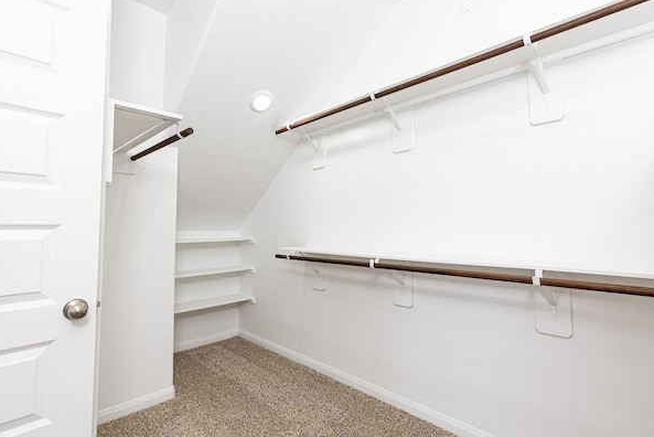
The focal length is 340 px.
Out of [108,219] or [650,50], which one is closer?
[650,50]

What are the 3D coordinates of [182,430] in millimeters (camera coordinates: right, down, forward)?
(-750, 1099, 1764)

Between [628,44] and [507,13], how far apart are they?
1.71ft

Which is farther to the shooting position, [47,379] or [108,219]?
[108,219]

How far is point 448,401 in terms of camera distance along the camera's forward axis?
1.76 m

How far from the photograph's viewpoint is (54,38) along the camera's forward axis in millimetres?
1026

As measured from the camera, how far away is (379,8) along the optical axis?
204 cm

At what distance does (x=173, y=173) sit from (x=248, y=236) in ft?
3.65

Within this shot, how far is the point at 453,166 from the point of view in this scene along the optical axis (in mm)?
1759

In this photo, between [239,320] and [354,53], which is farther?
[239,320]

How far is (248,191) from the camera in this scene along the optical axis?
2811mm

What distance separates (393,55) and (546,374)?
1825 millimetres

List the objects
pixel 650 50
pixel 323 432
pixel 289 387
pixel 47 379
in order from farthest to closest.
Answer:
1. pixel 289 387
2. pixel 323 432
3. pixel 650 50
4. pixel 47 379

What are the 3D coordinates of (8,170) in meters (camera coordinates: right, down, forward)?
(-0.91, -0.14, 0.95)

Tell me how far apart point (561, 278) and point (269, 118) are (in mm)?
1895

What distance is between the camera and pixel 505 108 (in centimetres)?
158

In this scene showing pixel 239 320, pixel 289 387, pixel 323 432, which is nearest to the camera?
pixel 323 432

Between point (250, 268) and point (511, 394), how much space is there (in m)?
2.16

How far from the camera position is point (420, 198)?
189 cm

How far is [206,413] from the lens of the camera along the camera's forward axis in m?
1.91

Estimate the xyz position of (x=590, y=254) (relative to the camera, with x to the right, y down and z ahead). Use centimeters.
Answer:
(104, 14, 135)

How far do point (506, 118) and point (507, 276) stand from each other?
0.73m

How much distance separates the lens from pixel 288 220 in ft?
8.82
